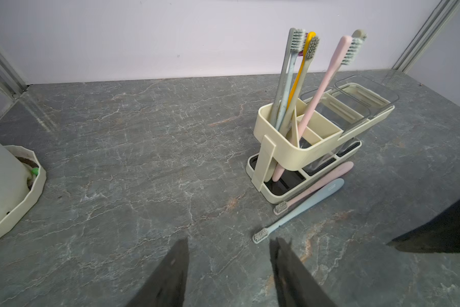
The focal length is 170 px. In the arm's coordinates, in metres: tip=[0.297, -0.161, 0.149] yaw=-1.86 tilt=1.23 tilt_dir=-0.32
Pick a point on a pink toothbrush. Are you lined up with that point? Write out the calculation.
Pink toothbrush: pixel (344, 167)
Where the gripper would land, going straight down: (217, 288)
Gap right in the image ~ 0.221 m
Gap up in the image ~ 0.162 m
Image right, in the arm's axes = (cos(yaw), sin(yaw)) = (cos(-1.86), sin(-1.86)) = (-0.285, -0.958)
Image up, in the arm's axes = (-sin(yaw), cos(yaw)) = (0.958, -0.285)
Move = gap right * image right + gap up * image up = 0.221 * (-0.285, -0.958) + 0.162 * (0.958, -0.285) = (0.092, -0.258) m
Goal = tip + move = (0.297, -0.161) + (0.092, -0.258) = (0.389, -0.419) m
Distance to move = sqrt(0.092**2 + (-0.258)**2) = 0.274 m
Lined up (within 0.02 m)? 0.274 >= 0.02, so no
